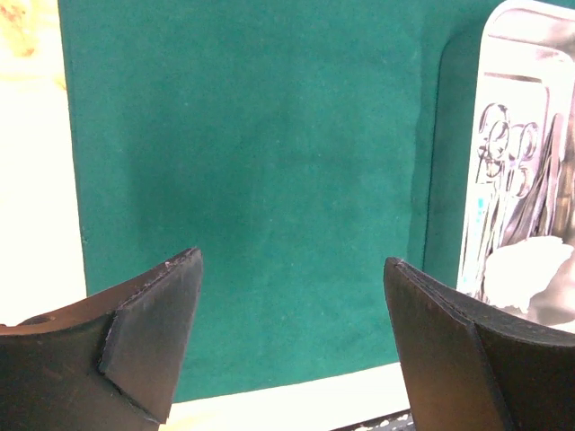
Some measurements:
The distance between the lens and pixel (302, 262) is 24.4 centimeters.
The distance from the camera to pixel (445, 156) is 25.9 centimeters.
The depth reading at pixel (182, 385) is 22.8 centimeters.
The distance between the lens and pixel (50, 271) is 19.5 centimeters.
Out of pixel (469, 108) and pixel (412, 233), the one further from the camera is pixel (412, 233).
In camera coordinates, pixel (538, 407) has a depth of 5.8 centimeters.
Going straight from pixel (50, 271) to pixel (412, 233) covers 24.3 centimeters.
